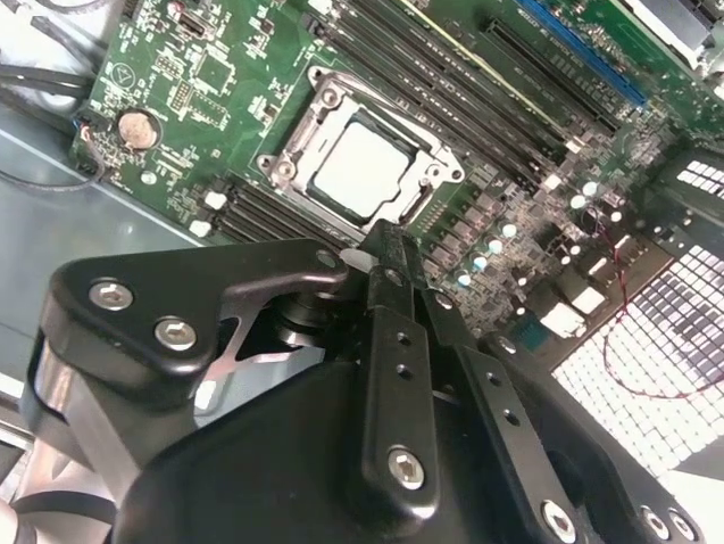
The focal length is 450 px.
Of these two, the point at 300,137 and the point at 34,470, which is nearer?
the point at 300,137

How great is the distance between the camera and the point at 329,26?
223 mm

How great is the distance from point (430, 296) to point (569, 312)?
0.183 m

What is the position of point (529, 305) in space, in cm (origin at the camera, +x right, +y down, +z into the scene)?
(11.0, 2.2, 29.6)

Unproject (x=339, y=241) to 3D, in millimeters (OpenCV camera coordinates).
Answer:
(-14, -19, 280)

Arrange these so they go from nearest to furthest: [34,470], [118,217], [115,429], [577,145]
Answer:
[115,429], [577,145], [118,217], [34,470]

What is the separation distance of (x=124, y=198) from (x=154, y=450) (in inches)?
9.68

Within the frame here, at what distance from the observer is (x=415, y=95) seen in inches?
9.44

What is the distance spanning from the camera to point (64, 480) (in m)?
0.300

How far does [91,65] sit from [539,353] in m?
0.323

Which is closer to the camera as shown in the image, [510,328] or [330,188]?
[330,188]

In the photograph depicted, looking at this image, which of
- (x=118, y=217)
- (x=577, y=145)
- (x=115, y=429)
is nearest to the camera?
(x=115, y=429)

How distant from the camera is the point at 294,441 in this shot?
6.7 cm

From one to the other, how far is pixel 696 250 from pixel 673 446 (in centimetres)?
10.4

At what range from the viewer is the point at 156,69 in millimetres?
239

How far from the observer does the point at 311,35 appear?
0.230 metres

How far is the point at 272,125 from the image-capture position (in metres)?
0.251

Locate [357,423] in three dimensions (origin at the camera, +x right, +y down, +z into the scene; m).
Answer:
(-0.001, 0.024, 0.070)

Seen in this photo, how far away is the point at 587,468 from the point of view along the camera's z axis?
9.0cm

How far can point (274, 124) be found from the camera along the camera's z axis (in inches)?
9.88

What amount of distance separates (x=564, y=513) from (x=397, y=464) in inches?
1.05

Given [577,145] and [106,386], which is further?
[577,145]

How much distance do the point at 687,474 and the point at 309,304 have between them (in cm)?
18.9
